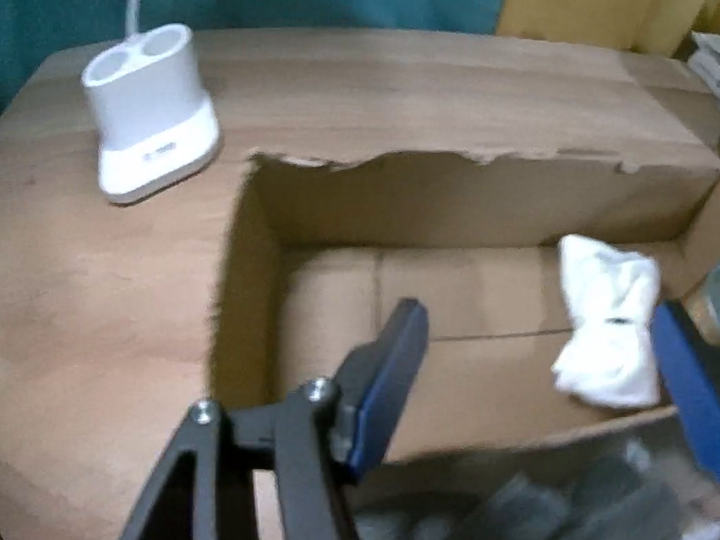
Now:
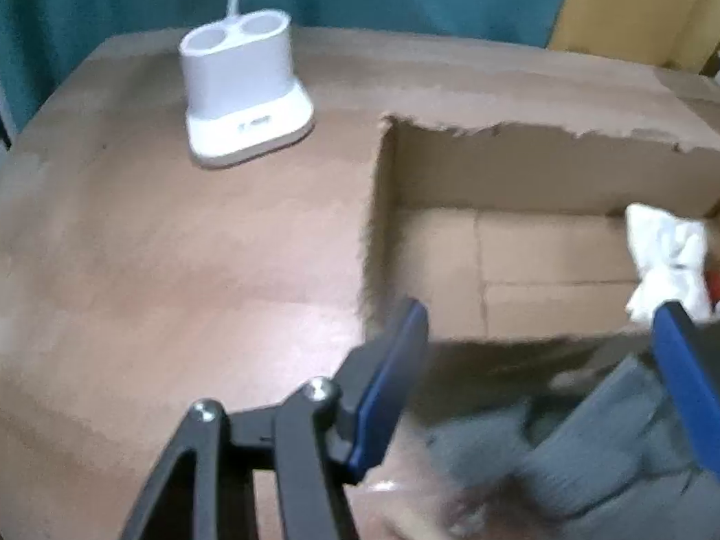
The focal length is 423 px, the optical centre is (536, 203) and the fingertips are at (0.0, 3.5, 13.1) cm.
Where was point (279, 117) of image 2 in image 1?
[183, 143]
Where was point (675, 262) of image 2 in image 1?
[614, 315]
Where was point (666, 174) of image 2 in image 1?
[608, 197]
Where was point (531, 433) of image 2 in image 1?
out of view
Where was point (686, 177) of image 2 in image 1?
[635, 199]
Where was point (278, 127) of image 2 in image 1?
[183, 155]
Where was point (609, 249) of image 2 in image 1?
[540, 289]
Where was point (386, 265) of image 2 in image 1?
[273, 317]
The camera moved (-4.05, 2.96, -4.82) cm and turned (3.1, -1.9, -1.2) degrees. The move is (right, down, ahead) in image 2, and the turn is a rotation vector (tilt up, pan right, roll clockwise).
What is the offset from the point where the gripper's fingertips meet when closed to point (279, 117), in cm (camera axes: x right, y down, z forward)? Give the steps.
Same point in image 1: (183, 143)
Lens distortion: too large to triangulate
Depth by eye ≈ 27.1 cm
Right of the camera ≈ -19.4 cm
Down from the camera ≈ -6.5 cm
From the fingertips = (right, down, depth) − fingertips = (-19.4, -6.5, 27.1) − (0.0, 3.5, 13.1) = (-19.4, -10.0, 14.0) cm
Between the fingers? no
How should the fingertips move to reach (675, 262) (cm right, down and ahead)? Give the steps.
Same point in image 1: (614, 315)
Lens distortion: small
Corrected for the turn = (614, 315) rotated by (-3.1, 1.9, 1.2) degrees = (627, 343)
Disparity in y = 343 − 262 = 81 px
Pixels from centre = 343 − 203 = 140 px
Depth = (focal length × move down − pixels from centre × move ahead) ÷ disparity = (423 × 2.96 − 140 × (-4.82)) ÷ 81 = (1252.08 − (-674.8)) ÷ 81 = 1926.88 ÷ 81 = 23.8 cm
Right of the camera ≈ 8.1 cm
Down from the camera ≈ 3.5 cm
From the fingertips = (right, down, depth) − fingertips = (8.1, 3.5, 23.8) − (0.0, 3.5, 13.1) = (8.1, 0.0, 10.7) cm
Between the fingers? no
